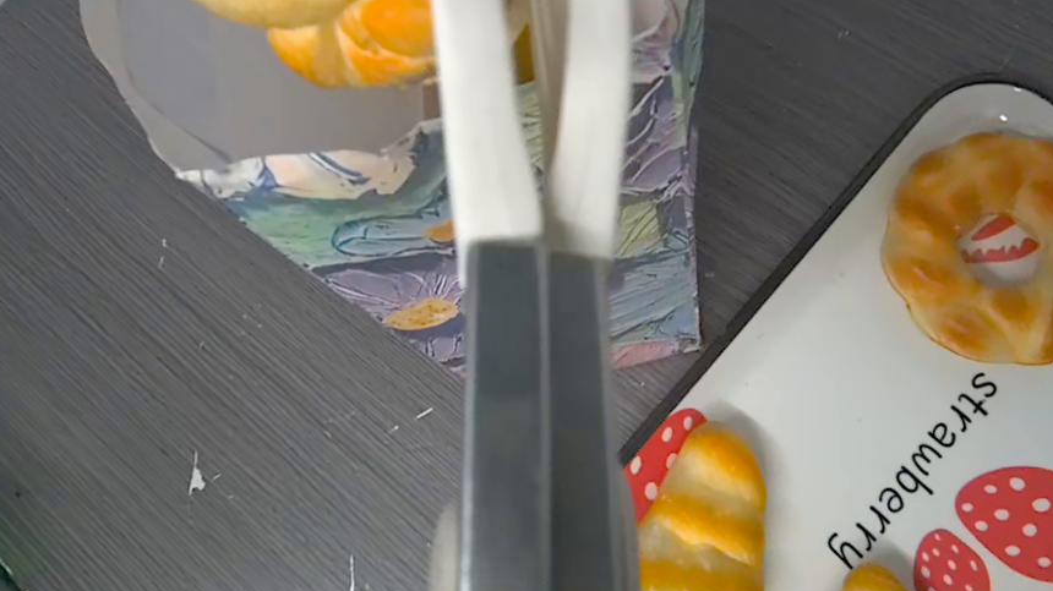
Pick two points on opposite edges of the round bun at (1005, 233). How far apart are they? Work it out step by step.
Real span: about 10.4 cm
Edges: (1005, 133), (1005, 362)
Span in pixels = 362 - 133 = 229 px
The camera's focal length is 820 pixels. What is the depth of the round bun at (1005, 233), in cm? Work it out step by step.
Depth = focal length * real span / span in pixels = 820 * 10.4 / 229 = 37.2 cm
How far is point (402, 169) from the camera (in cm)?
18.0
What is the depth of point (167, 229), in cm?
48.2
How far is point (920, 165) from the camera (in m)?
0.401
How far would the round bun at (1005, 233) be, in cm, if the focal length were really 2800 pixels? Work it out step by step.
Depth = focal length * real span / span in pixels = 2800 * 10.4 / 229 = 127.2 cm
